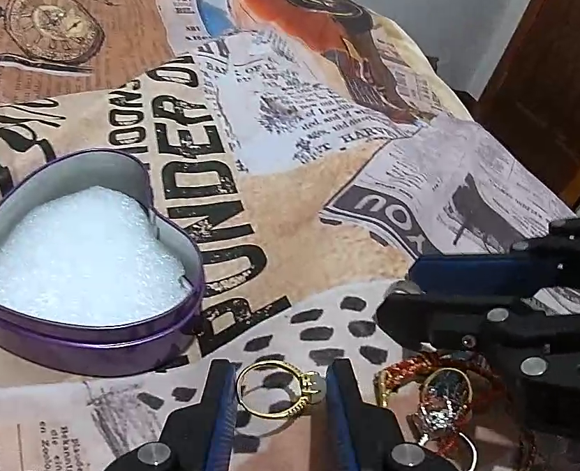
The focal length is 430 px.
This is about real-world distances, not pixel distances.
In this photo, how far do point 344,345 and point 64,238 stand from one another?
12.4 centimetres

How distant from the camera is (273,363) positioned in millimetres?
143

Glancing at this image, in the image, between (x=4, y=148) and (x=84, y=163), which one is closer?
(x=84, y=163)

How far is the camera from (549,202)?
0.35 metres

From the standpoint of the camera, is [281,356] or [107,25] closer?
[281,356]

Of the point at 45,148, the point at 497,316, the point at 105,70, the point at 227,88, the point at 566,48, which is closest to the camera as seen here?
the point at 497,316

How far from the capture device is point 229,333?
0.17m

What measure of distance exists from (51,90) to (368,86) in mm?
353

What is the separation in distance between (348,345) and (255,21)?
1.902 feet

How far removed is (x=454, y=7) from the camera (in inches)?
66.18

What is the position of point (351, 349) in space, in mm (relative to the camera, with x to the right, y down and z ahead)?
(22, 40, 147)

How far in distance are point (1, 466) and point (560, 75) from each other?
2.20 m

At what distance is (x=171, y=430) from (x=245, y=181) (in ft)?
0.58

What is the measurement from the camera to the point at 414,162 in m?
0.26

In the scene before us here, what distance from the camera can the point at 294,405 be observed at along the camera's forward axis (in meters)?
0.13

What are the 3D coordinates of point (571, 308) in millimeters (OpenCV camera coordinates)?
(170, 41, 215)

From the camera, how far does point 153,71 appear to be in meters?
0.29

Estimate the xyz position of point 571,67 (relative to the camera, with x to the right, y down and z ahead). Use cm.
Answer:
(128.6, -79.7, 155.4)

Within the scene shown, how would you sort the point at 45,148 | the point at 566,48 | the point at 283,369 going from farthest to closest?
the point at 566,48 → the point at 45,148 → the point at 283,369

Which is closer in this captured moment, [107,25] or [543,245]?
[543,245]

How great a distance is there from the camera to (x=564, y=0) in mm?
1484

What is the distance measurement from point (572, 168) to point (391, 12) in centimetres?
105.7

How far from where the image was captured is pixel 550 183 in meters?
1.75
